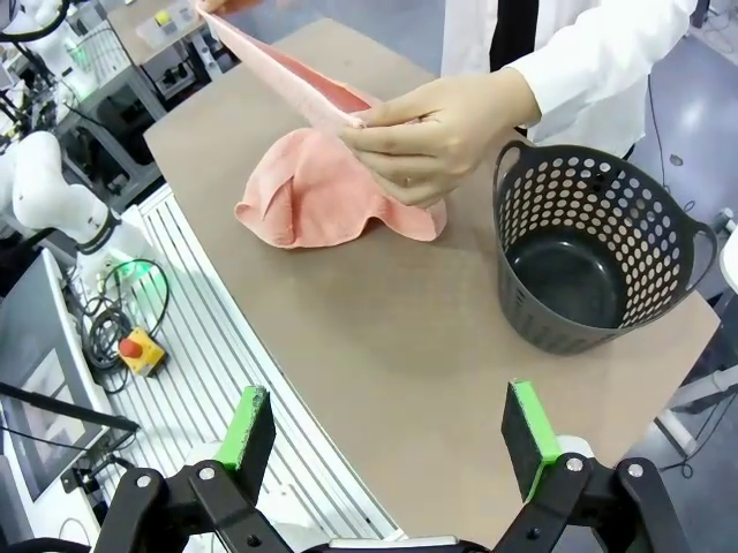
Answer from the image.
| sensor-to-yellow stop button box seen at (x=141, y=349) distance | 75.7 cm |
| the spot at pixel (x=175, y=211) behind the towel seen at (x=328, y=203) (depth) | 27.4 cm |
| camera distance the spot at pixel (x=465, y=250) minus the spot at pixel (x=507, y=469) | 14.2 cm |
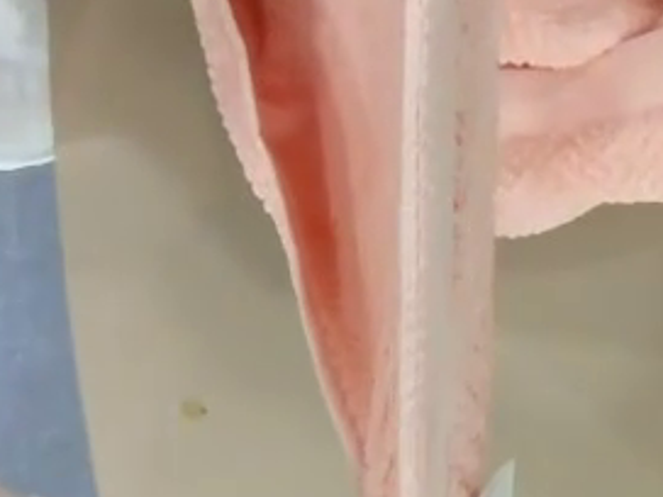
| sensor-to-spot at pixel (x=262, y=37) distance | 46.5 cm |
